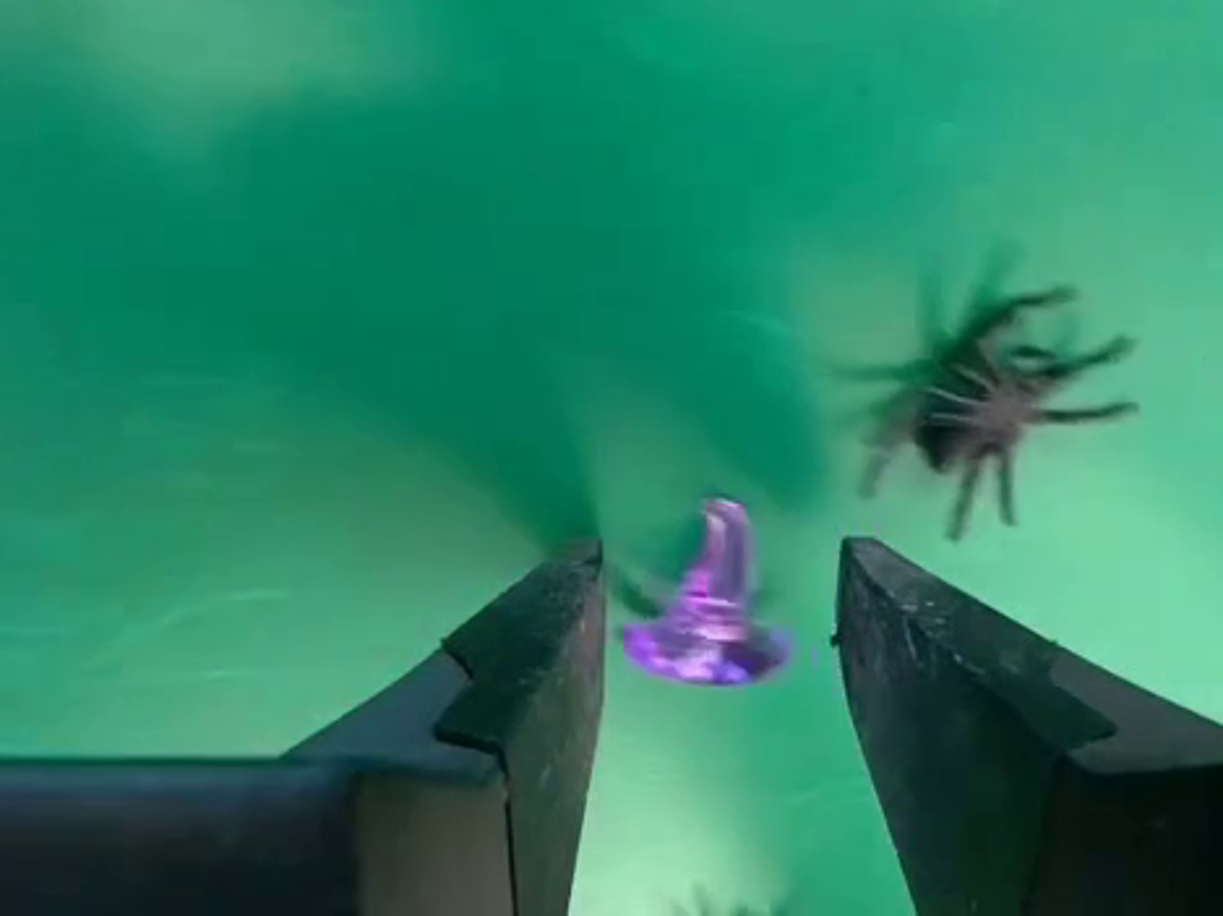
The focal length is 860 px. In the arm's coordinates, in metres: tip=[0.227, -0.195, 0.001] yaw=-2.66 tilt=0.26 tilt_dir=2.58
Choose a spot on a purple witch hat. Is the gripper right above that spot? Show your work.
Purple witch hat: at (707, 604)
Where the gripper would land: (731, 547)
Error right in the picture: about -0.002 m
Error up in the picture: about -0.009 m
Picture right, in the arm's axes = (cos(yaw), sin(yaw)) = (cos(-2.66), sin(-2.66)) = (-0.886, -0.463)
Picture up, in the arm's axes = (-sin(yaw), cos(yaw)) = (0.463, -0.886)
Move = error right * picture right + error up * picture up = -0.002 * (-0.886, -0.463) + (-0.009) * (0.463, -0.886) = (-0.002, 0.009) m
Goal = tip + move = (0.227, -0.195) + (-0.002, 0.009) = (0.225, -0.186) m
Length of the move = sqrt((-0.002)^2 + 0.009^2) = 0.009 m
Lined up (within 0.02 m)? 0.009 < 0.02, so yes
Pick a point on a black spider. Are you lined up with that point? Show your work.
Black spider: at (976, 405)
Where the gripper would land: (731, 547)
Error right in the picture: about 0.031 m
Error up in the picture: about 0.020 m
Picture right, in the arm's axes = (cos(yaw), sin(yaw)) = (cos(-2.66), sin(-2.66)) = (-0.886, -0.463)
Picture up, in the arm's axes = (-sin(yaw), cos(yaw)) = (0.463, -0.886)
Move = error right * picture right + error up * picture up = 0.031 * (-0.886, -0.463) + 0.020 * (0.463, -0.886) = (-0.018, -0.032) m
Goal = tip + move = (0.227, -0.195) + (-0.018, -0.032) = (0.209, -0.227) m
Length of the move = sqrt((-0.018)^2 + (-0.032)^2) = 0.037 m
Lined up (within 0.02 m)? 0.037 >= 0.02, so no
